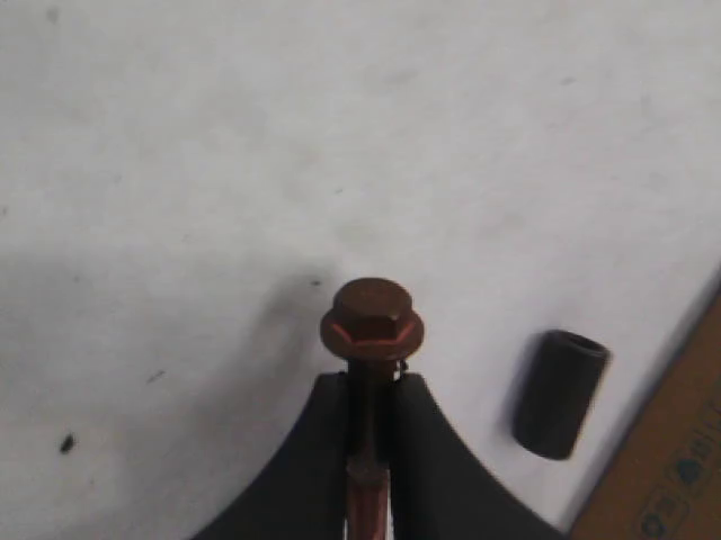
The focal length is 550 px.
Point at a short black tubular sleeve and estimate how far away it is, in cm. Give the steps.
Location: (559, 394)
Edge pixels: (530, 452), (579, 335)
Apparent size = sqrt((579 - 530)**2 + (452 - 335)**2) = 127 px
Real size ~ 3.9 cm
Depth = focal length * real size / apparent size = 550 * 3.9 / 127 = 16.9 cm
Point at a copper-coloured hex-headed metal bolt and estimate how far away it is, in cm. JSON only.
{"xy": [372, 318], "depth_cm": 8.9}
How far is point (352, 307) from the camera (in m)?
0.090
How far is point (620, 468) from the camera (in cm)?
19.9
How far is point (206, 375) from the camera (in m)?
0.132
